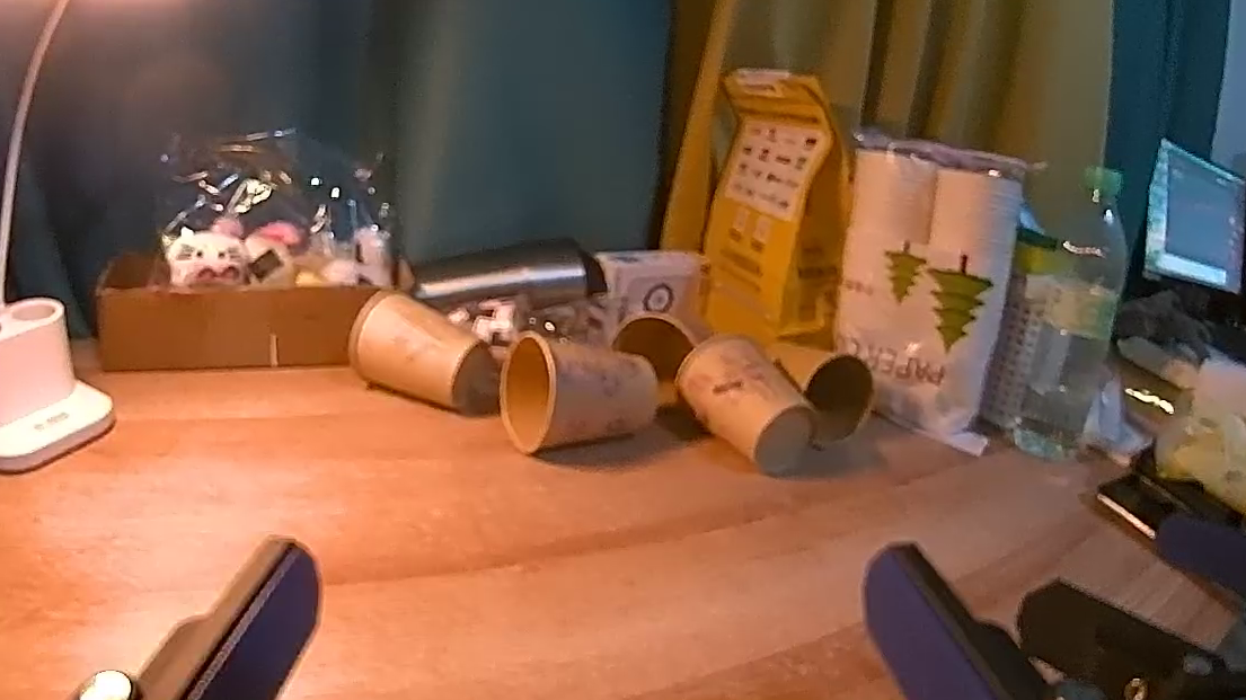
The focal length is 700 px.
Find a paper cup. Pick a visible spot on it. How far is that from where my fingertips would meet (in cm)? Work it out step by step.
Where the fingertips would meet: at (585, 544), depth ≈ 13.1 cm
Paper cup: at (407, 347), depth ≈ 46.2 cm
Forward = object depth - fingertip depth = 46.2 - 13.1 = 33.1 cm
Right of the fingertips ≈ -12.2 cm
Down from the fingertips ≈ -4.5 cm
Distance = √(forward² + right² + down²) = √(33.1² + (-12.2)² + (-4.5)²) = 35.6 cm
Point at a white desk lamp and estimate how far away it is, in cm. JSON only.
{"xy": [25, 408], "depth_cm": 33.2}
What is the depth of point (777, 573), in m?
0.338
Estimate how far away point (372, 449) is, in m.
0.413
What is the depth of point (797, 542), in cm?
36.5
